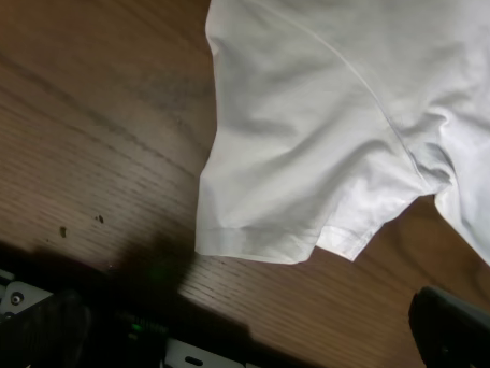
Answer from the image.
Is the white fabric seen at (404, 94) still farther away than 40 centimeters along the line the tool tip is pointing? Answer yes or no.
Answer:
No
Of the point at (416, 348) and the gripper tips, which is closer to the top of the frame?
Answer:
The gripper tips
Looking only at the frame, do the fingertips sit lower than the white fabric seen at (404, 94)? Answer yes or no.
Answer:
Yes
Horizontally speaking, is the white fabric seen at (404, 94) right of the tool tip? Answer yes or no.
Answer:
Yes
